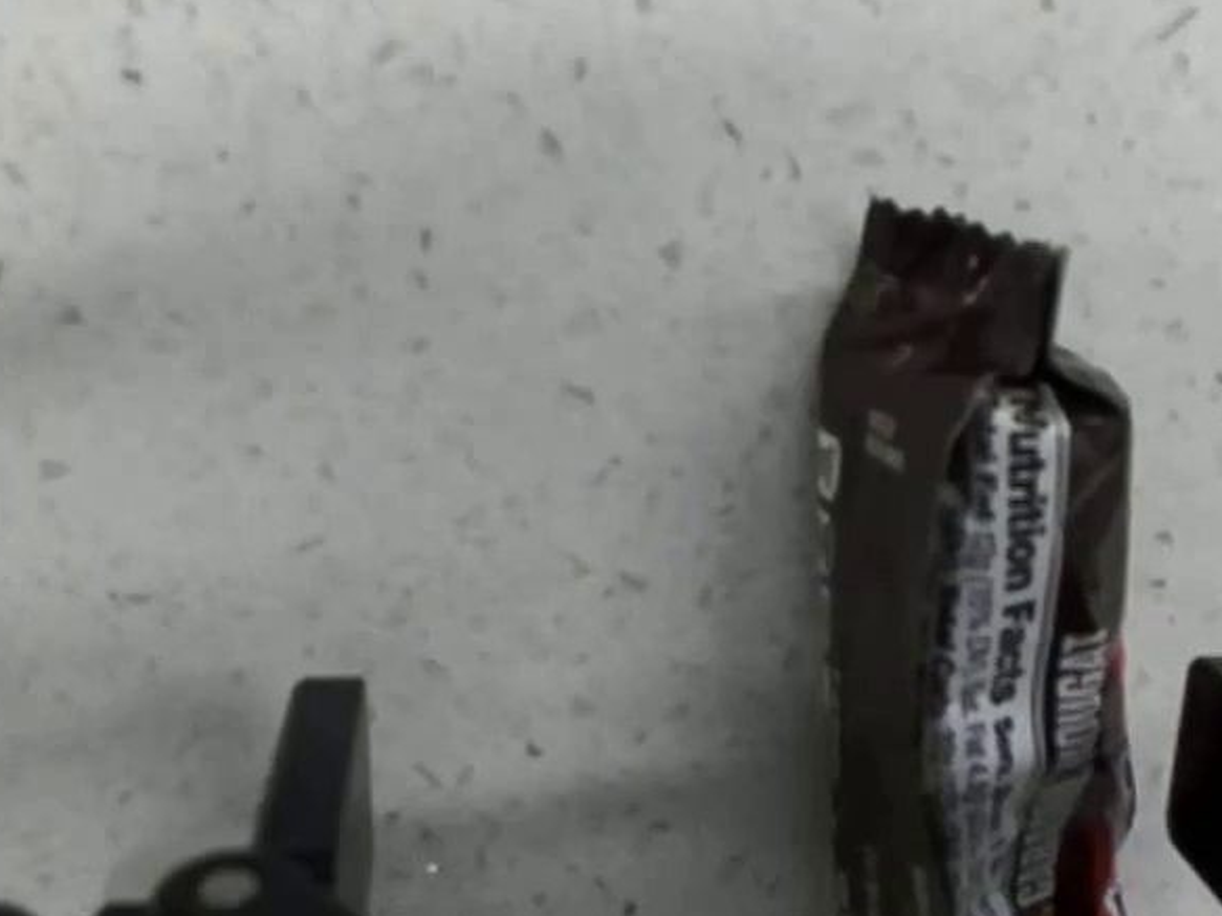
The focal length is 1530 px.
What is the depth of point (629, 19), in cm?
15.3
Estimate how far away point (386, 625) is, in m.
0.172
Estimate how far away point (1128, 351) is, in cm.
16.8
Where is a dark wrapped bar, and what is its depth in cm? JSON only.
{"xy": [969, 701], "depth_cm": 15.0}
